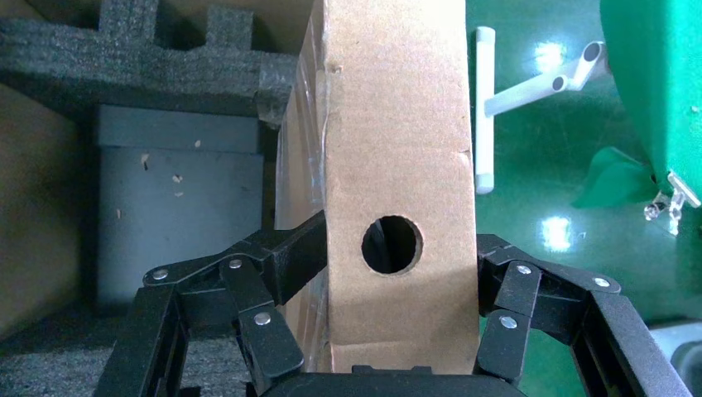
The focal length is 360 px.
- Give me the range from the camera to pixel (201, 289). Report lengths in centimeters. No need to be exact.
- 10cm
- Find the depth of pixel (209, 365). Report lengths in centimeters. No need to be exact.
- 34cm
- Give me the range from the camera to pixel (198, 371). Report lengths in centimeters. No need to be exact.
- 33cm
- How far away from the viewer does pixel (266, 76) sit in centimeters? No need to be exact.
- 33cm
